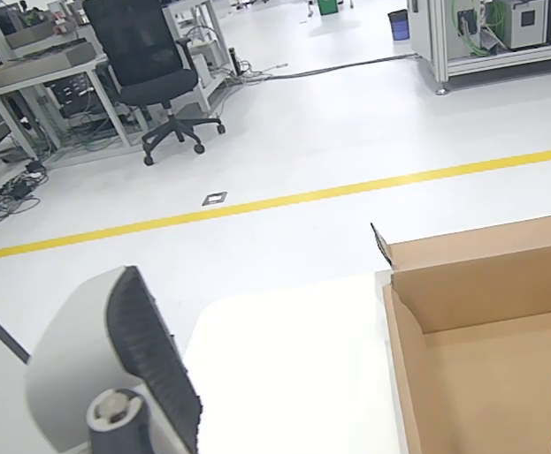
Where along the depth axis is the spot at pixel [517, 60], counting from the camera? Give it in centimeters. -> Approx. 274.4 cm.
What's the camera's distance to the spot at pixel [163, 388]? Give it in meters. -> Approx. 0.105 m.
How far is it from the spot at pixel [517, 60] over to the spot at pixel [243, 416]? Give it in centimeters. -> Approx. 317.7 cm.
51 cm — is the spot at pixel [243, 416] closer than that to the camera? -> Yes.
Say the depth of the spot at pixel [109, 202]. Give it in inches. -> Approx. 111.2 in.
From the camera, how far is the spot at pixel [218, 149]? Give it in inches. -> Approx. 120.6 in.
